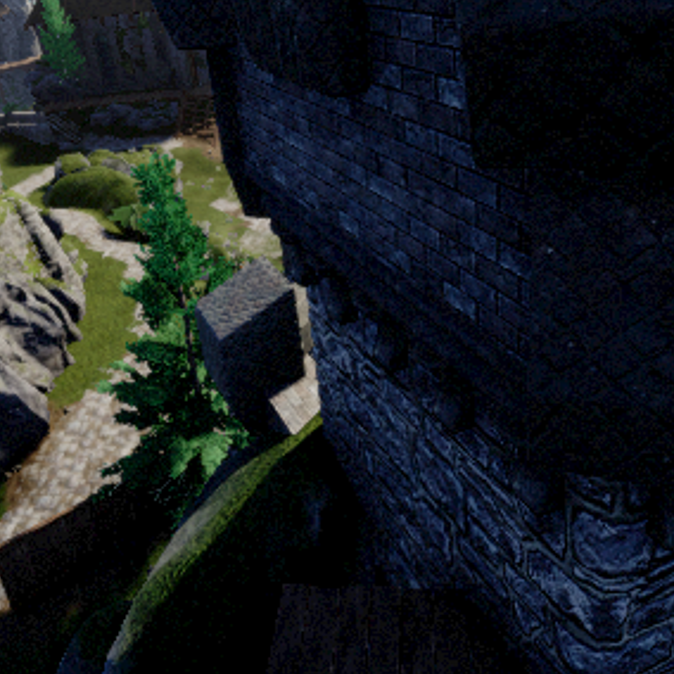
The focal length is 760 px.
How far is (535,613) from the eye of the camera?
5892 mm

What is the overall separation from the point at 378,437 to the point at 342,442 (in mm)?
1256

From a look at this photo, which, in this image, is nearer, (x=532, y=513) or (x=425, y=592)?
(x=532, y=513)

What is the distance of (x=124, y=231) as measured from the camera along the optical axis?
39.0m

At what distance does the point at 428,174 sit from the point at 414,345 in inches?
61.7

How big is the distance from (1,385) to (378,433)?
1779 centimetres

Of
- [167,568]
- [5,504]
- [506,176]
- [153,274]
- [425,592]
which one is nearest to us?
[506,176]

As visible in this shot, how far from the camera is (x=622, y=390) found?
3.70m

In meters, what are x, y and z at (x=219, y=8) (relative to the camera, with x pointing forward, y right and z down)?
(6.81, -1.10, -3.03)

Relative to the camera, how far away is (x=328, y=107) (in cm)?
544

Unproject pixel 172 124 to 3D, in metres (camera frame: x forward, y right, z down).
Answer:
(55.52, -12.52, -15.96)

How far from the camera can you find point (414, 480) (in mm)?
7366

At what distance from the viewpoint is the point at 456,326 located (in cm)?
456

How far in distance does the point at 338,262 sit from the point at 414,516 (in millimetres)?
2802

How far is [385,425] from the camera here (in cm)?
765

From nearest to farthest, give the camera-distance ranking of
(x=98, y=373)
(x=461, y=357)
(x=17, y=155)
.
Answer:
(x=461, y=357) → (x=98, y=373) → (x=17, y=155)

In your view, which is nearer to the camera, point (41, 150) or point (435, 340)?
point (435, 340)

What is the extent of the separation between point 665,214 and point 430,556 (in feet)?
16.6

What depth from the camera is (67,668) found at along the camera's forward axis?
13282mm

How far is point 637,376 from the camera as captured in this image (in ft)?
12.0

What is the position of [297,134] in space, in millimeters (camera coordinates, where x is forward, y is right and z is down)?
(6162, -343, -1671)

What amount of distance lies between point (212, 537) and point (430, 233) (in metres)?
5.76

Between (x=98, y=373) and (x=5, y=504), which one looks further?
(x=98, y=373)
